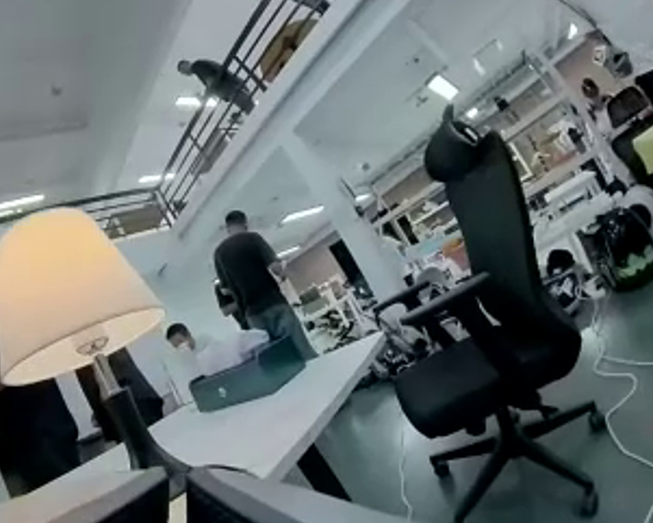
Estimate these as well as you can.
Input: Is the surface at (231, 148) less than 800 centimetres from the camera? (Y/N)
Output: Y
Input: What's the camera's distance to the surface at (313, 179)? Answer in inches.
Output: Somewhere near 127.8 inches.
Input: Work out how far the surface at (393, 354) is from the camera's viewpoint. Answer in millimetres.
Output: I'd estimate 2572 millimetres.
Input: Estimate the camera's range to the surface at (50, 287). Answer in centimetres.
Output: It's 23.4 centimetres away.
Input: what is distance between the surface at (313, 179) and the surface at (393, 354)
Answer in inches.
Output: My estimate is 68.0 inches.
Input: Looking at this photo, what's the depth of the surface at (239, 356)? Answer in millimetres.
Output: It's roughly 643 millimetres from the lens.
